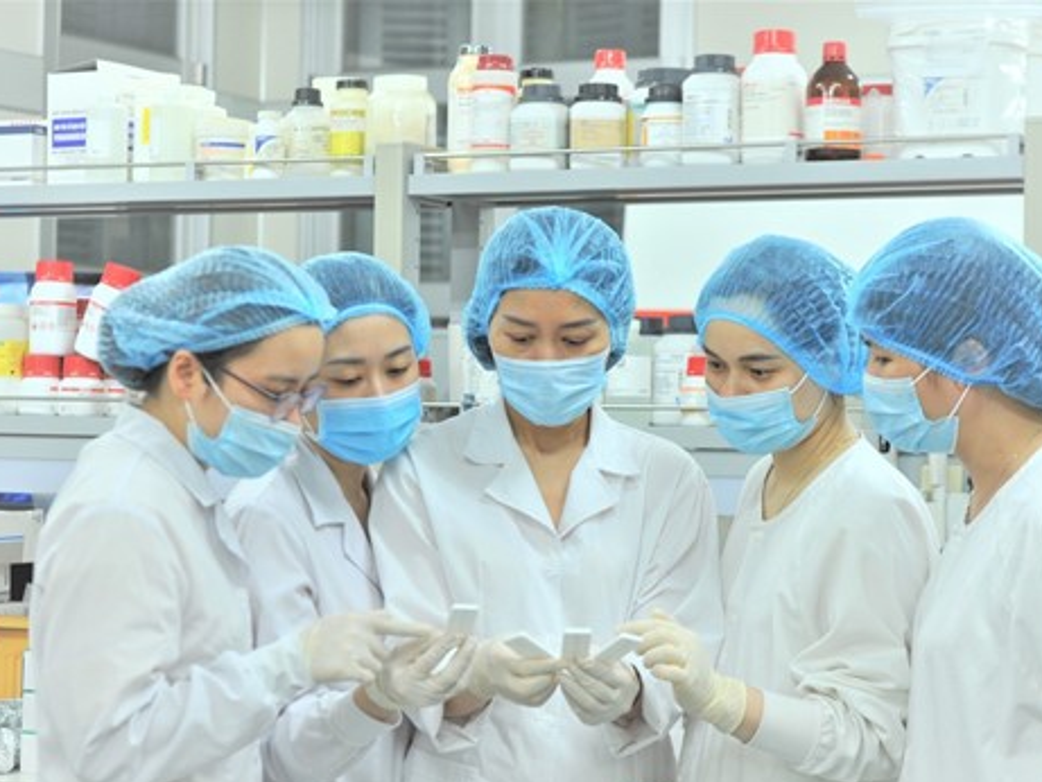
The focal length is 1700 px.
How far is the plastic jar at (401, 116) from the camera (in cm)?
295.7
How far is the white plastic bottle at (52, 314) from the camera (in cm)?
323.6
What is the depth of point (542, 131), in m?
2.789
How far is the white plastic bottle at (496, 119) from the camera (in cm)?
282.2
